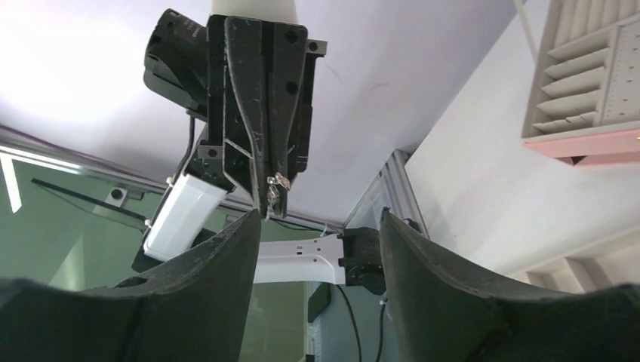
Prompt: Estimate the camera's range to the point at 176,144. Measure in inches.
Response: Looks like 28.4 in.

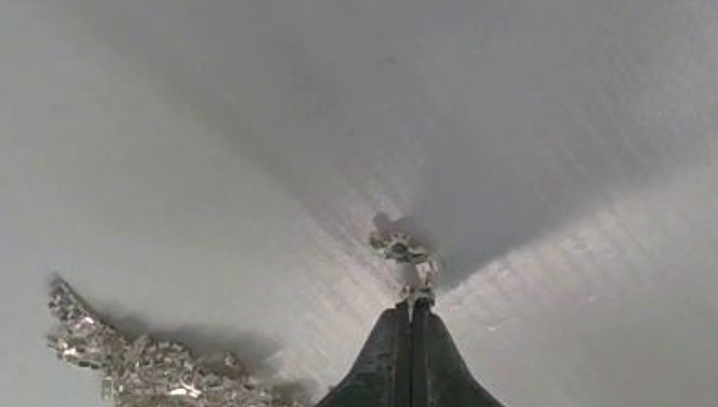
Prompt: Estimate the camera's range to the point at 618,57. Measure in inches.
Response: Looks like 4.8 in.

